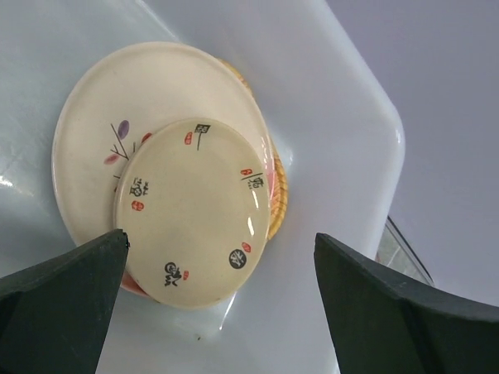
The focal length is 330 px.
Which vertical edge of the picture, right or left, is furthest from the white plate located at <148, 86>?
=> Right.
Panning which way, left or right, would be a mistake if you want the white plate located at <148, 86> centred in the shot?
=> Right.
